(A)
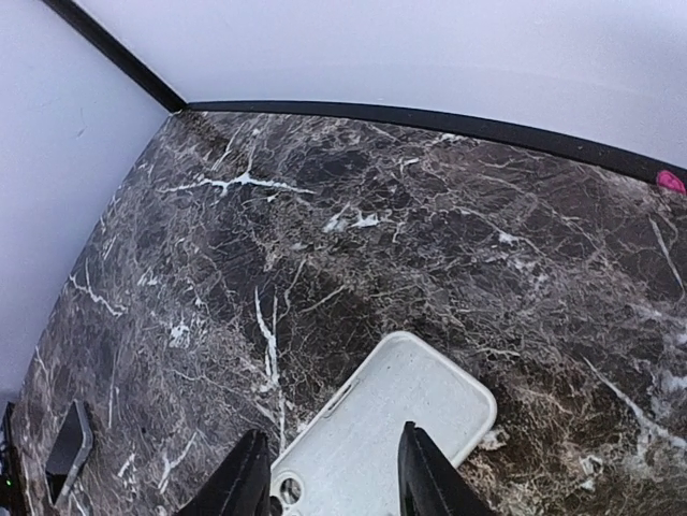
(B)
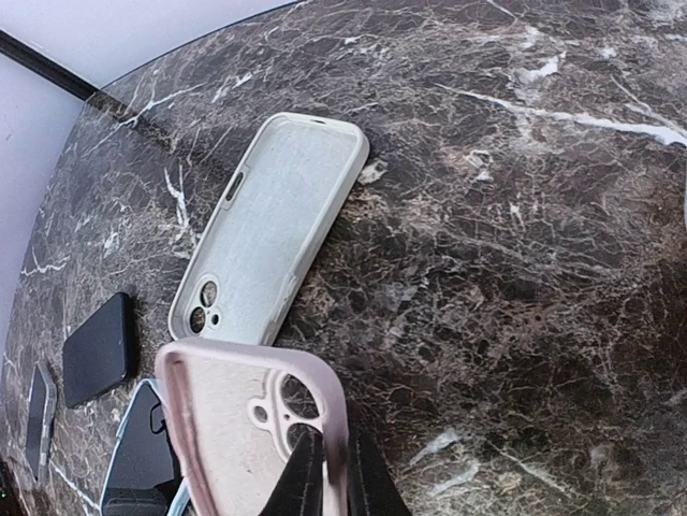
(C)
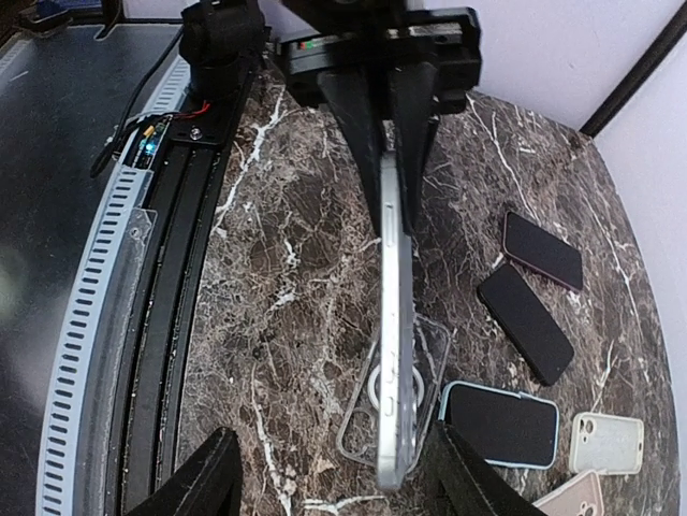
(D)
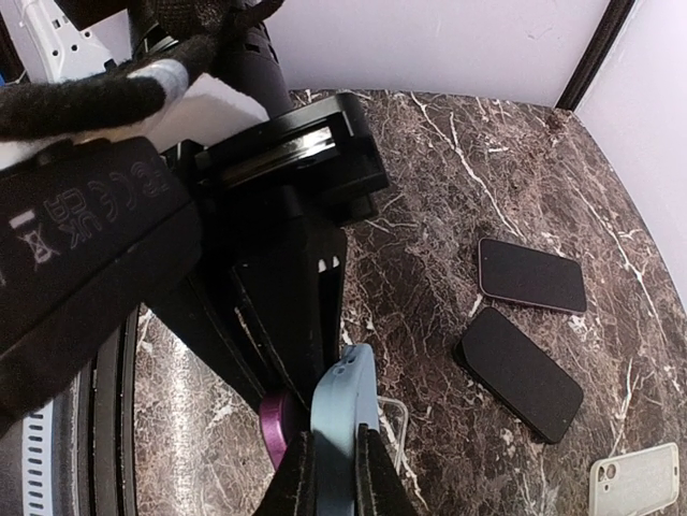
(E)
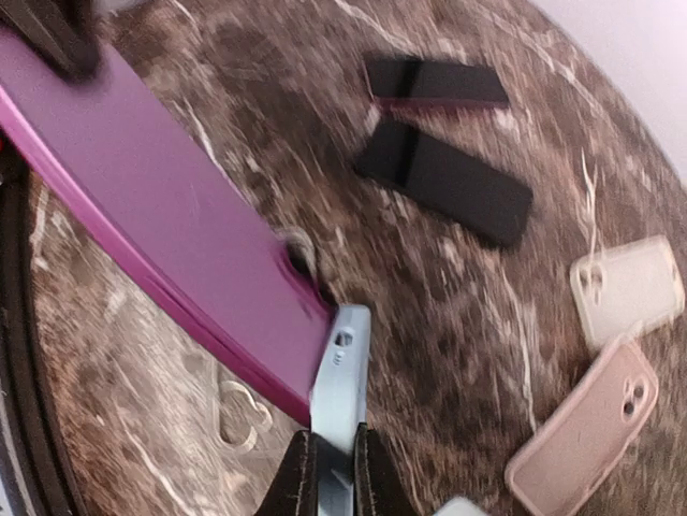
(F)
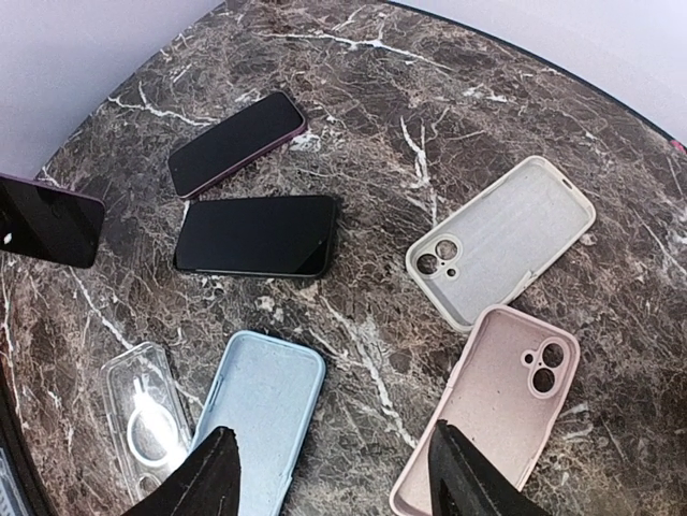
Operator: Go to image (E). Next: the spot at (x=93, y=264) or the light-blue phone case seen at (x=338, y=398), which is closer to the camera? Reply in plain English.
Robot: Comparing the spot at (x=93, y=264) and the light-blue phone case seen at (x=338, y=398), the smaller distance from the camera belongs to the light-blue phone case seen at (x=338, y=398).
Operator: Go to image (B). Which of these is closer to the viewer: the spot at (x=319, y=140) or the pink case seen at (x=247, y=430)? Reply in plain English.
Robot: Of the spot at (x=319, y=140) and the pink case seen at (x=247, y=430), the shallower in depth is the pink case seen at (x=247, y=430).
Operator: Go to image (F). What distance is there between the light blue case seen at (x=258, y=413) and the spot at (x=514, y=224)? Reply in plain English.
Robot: The distance separating the light blue case seen at (x=258, y=413) and the spot at (x=514, y=224) is roughly 0.23 metres.
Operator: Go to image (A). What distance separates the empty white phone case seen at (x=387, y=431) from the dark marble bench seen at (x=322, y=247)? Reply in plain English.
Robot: The distance from the empty white phone case seen at (x=387, y=431) to the dark marble bench seen at (x=322, y=247) is 0.13 metres.
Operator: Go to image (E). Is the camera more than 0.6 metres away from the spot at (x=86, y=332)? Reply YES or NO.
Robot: NO
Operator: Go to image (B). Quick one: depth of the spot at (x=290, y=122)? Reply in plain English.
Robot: The range from the camera to the spot at (x=290, y=122) is 0.21 metres.
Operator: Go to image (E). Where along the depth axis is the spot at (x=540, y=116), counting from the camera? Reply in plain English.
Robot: The estimated depth of the spot at (x=540, y=116) from the camera is 0.32 metres.
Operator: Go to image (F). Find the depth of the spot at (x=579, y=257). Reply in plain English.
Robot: In camera coordinates, the spot at (x=579, y=257) has a depth of 0.24 metres.
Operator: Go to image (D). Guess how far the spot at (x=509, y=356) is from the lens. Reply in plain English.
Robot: Along the camera's viewing axis, the spot at (x=509, y=356) is 0.32 metres out.
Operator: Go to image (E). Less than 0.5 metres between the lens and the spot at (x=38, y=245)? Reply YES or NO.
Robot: YES
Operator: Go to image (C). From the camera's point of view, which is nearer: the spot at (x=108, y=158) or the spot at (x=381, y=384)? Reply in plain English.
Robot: When the spot at (x=108, y=158) and the spot at (x=381, y=384) are compared by distance to the camera, the closer is the spot at (x=381, y=384).
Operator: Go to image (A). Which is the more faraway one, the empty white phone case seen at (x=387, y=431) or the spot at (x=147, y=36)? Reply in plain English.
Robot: Depth comparison of the empty white phone case seen at (x=387, y=431) and the spot at (x=147, y=36): the farther is the spot at (x=147, y=36).
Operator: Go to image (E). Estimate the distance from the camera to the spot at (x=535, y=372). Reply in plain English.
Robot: From where the picture was taken, the spot at (x=535, y=372) is about 0.24 metres away.
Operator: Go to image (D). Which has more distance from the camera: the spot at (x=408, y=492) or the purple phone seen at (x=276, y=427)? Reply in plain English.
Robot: From the camera's viewpoint, the farther of the purple phone seen at (x=276, y=427) and the spot at (x=408, y=492) is the spot at (x=408, y=492).
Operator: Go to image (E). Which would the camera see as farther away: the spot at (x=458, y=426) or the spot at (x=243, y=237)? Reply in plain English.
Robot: Ranking the spot at (x=458, y=426) and the spot at (x=243, y=237) by depth, the farther comes out as the spot at (x=458, y=426).
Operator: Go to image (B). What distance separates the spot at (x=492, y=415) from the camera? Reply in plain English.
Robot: The image puts the spot at (x=492, y=415) at a depth of 0.12 metres.
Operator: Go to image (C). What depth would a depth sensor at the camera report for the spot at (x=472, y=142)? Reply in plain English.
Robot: The depth of the spot at (x=472, y=142) is 0.51 metres.
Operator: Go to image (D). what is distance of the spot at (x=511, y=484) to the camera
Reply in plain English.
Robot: From the lens, the spot at (x=511, y=484) is about 0.26 metres away.
